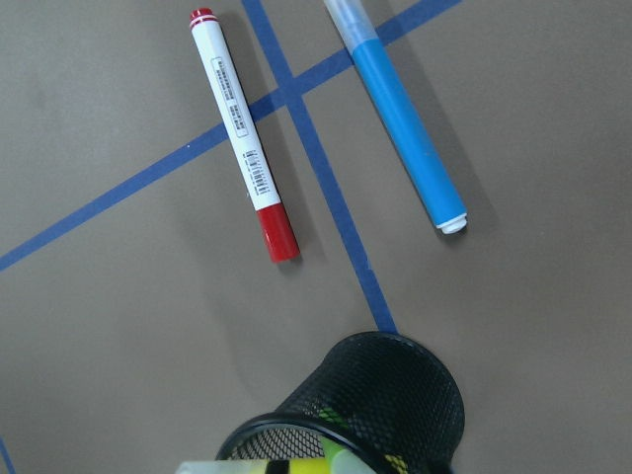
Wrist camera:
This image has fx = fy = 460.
What is the depth value of pixel (x=213, y=32), in inches?
Answer:
9.7 in
distance from camera to pixel (x=194, y=374), in inches?
Answer:
12.1 in
how far away is pixel (x=7, y=323) from the camera in this shot
I need it in inches.
Answer:
15.1 in
If you measured from the camera, would pixel (x=217, y=263) or pixel (x=451, y=378) be closer?
Answer:
pixel (x=451, y=378)
Estimate the true distance between pixel (x=232, y=350) and pixel (x=451, y=378). I need it in inches.
Answer:
5.3 in
Find the depth of pixel (x=232, y=350). I need it in inches.
Answer:
11.4 in
How far away from the viewer does pixel (x=243, y=127) sit, in inches?
Answer:
9.7 in
